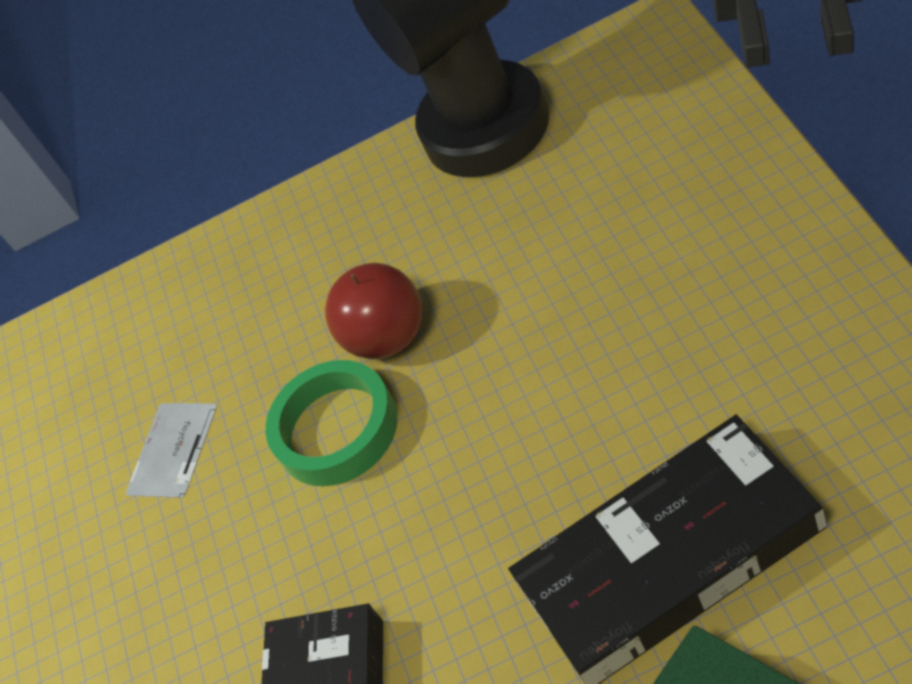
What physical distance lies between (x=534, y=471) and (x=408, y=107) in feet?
5.964

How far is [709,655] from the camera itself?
840 millimetres

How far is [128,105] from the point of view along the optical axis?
9.913 ft

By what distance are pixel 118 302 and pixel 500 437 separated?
40.8 cm

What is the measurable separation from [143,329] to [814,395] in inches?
22.57

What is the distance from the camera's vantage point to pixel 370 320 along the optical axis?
1.059 metres

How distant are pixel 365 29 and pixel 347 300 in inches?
76.88

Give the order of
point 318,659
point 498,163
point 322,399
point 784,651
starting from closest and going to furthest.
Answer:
point 784,651, point 318,659, point 322,399, point 498,163

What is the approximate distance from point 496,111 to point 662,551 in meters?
0.434

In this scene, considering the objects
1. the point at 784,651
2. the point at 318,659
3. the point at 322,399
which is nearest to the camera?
the point at 784,651

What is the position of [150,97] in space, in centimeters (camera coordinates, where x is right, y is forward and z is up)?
(-65.0, 301.3, 52.1)

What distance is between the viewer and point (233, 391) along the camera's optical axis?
1141 mm

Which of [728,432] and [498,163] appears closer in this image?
[728,432]

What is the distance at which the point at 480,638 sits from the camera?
3.083 ft

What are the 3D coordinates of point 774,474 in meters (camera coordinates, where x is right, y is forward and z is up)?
(0.205, 0.909, -0.085)

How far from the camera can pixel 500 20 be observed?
279.8 centimetres

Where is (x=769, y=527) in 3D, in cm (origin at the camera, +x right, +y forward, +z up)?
(19.7, 88.8, -11.7)

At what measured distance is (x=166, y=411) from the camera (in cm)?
114.9

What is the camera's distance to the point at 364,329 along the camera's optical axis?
3.484 feet

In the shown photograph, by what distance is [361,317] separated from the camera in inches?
41.74

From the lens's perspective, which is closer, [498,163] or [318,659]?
[318,659]

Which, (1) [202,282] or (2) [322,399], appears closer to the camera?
(2) [322,399]

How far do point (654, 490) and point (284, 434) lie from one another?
0.302 m
